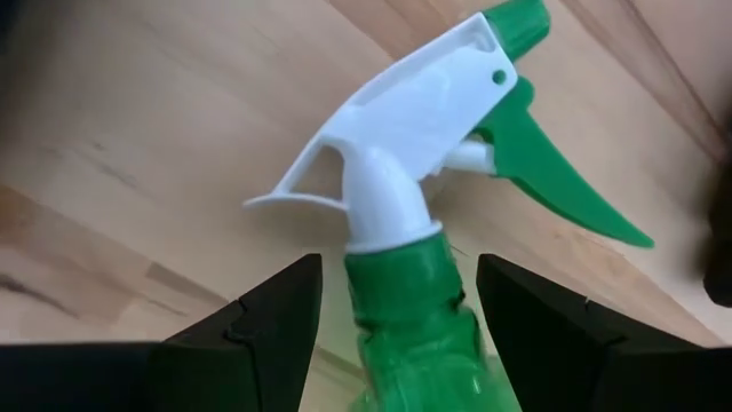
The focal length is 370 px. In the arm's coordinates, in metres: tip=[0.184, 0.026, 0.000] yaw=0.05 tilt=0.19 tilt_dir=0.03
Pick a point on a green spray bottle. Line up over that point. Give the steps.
Green spray bottle: at (418, 308)
Going straight down, the gripper lands at: (403, 274)
Gap right in the picture ≈ -0.002 m
Gap up in the picture ≈ 0.002 m
Picture right, in the arm's axes = (cos(yaw), sin(yaw)) = (cos(0.05), sin(0.05)) = (0.999, 0.050)
Picture up, in the arm's axes = (-sin(yaw), cos(yaw)) = (-0.050, 0.999)
Move = gap right × picture right + gap up × picture up = -0.002 × (0.999, 0.050) + 0.002 × (-0.050, 0.999) = (-0.002, 0.002) m
Goal = tip + move = (0.184, 0.026) + (-0.002, 0.002) = (0.182, 0.028) m
Length of the move = √((-0.002)² + 0.002²) = 0.003 m
Lined up before moving (within 0.02 m)? 0.003 < 0.02, so yes
